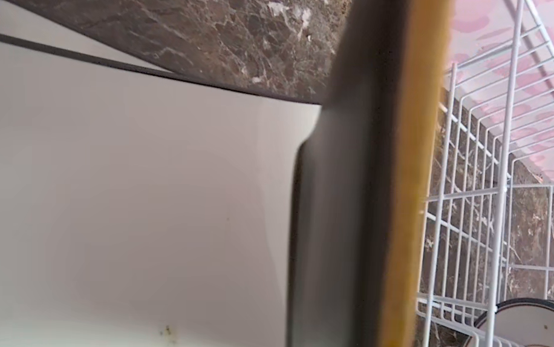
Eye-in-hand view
Looking at pixel <219, 327> and pixel <541, 74>, the camera sits closer to pixel <219, 327>.
Of pixel <16, 96> and pixel <141, 107>, the one farther from the camera is pixel <141, 107>.
The camera is separated from pixel <193, 183> by 225 millimeters.
The distance from the camera to pixel <225, 76> is 272 millimeters.
The estimated depth of pixel <146, 108> from the camera is 211 millimeters.
The vector from pixel <193, 183> to pixel <225, 76> has a length of 79 millimeters.
